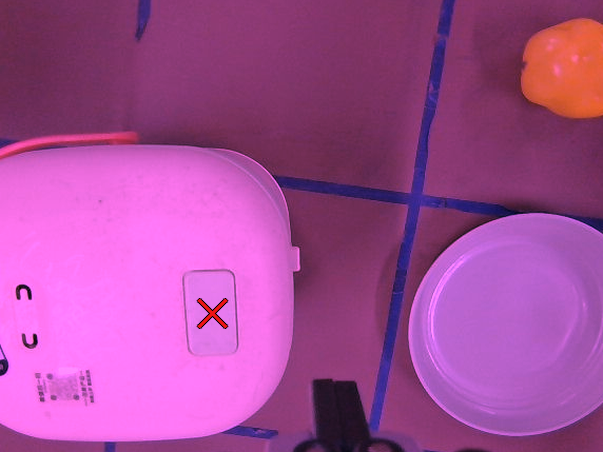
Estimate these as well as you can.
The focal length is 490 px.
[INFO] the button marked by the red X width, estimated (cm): 2.6
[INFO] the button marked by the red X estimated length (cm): 4.5
